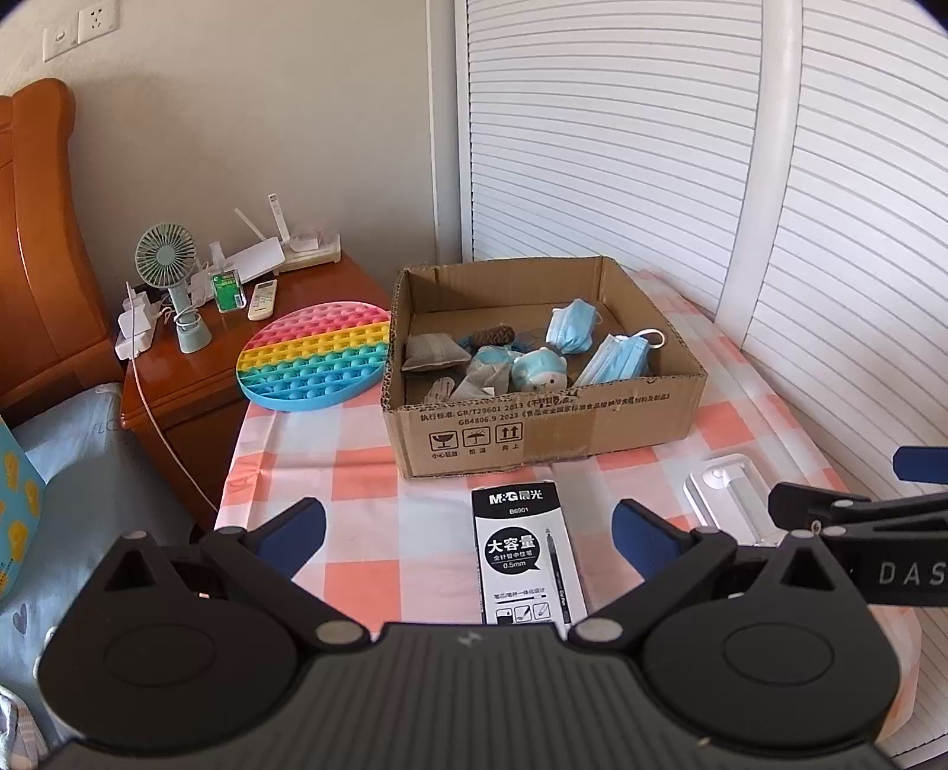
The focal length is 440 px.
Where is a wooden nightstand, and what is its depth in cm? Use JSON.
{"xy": [195, 399], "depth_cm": 55.9}
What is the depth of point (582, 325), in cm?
42.6
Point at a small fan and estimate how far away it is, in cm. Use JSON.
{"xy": [166, 250], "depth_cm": 53.4}
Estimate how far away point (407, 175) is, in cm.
97.1
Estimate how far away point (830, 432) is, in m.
0.412
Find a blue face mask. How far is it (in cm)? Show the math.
Location: (570, 324)
Opposite edges: (549, 323), (592, 329)
Span in pixels = √((592 − 549)² + (329 − 323)²) = 43 px
Real span ≈ 4.3 cm
Distance = focal length × real span / span in pixels = 440 × 4.3 / 43 = 44.0 cm
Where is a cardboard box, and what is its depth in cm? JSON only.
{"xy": [515, 429], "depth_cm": 32.8}
